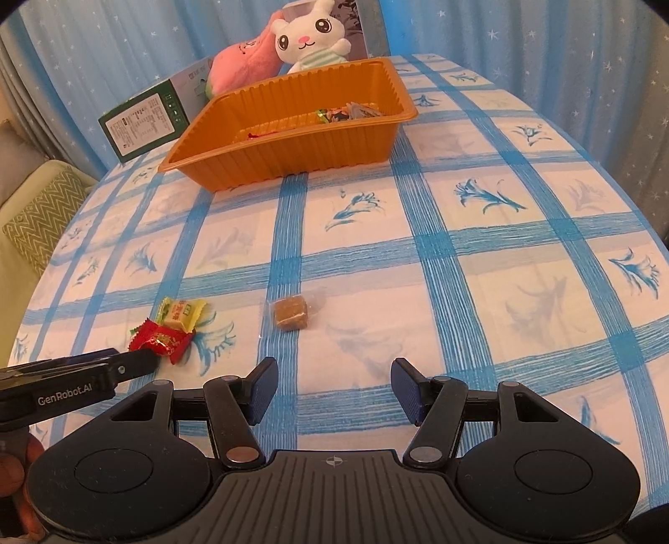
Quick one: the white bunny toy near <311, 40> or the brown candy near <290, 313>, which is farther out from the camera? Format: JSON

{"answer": "white bunny toy"}

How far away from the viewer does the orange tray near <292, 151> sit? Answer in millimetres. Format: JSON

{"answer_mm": 288}

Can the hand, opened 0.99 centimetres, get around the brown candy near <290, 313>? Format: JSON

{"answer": false}

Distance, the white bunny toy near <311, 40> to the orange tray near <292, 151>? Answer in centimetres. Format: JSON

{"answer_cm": 28.6}

